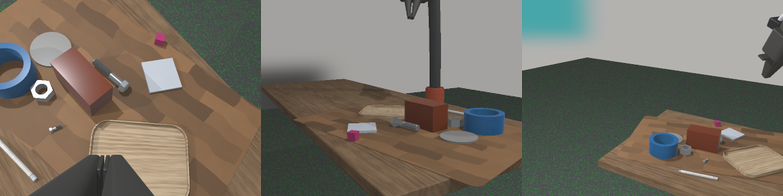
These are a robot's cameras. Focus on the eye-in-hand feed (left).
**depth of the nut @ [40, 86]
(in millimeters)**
447 millimeters.

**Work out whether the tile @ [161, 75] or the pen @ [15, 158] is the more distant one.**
I'd go with the tile.

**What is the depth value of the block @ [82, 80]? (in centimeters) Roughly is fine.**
It's roughly 40 centimeters from the lens.

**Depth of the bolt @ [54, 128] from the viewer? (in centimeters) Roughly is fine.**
Approximately 42 centimeters.

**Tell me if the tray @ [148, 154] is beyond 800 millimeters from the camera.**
no

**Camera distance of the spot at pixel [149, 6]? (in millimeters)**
I'd estimate 571 millimeters.

